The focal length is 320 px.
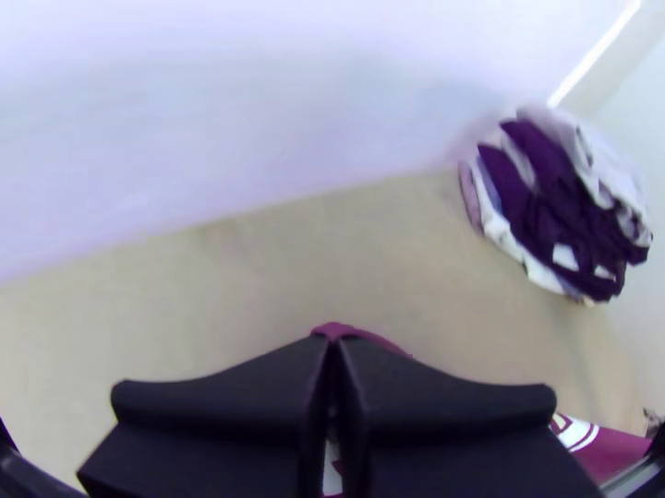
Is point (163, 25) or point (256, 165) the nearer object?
point (163, 25)

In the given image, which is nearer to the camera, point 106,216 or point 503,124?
point 106,216

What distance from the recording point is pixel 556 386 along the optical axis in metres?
0.321

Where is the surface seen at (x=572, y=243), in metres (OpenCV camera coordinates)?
(0.328, -0.010, 0.346)

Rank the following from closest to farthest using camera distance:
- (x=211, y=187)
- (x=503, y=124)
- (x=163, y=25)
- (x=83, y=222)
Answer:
(x=163, y=25) → (x=83, y=222) → (x=211, y=187) → (x=503, y=124)

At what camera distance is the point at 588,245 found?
13.62 inches

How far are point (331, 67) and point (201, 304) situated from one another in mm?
270

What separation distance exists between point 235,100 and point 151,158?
101mm

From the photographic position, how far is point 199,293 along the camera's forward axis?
0.239 m

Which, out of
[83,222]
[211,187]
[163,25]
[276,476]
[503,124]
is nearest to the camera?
[276,476]

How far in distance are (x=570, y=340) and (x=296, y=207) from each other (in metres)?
0.448

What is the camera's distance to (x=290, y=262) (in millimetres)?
285

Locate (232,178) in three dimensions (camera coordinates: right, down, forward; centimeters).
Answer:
(-11.9, -8.4, 36.0)

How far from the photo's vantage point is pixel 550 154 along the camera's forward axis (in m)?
0.295

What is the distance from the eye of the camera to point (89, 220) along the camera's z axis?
27.1 centimetres

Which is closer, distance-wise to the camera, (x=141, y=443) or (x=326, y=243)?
(x=141, y=443)

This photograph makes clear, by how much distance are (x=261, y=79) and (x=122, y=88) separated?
0.442 ft

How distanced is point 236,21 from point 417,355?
0.339 m

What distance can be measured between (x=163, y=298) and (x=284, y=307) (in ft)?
0.330

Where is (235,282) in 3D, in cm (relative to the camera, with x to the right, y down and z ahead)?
(-8.0, 2.8, 25.6)

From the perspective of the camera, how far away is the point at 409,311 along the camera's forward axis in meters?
0.302

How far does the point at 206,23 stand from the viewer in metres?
0.196

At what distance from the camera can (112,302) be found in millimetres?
206
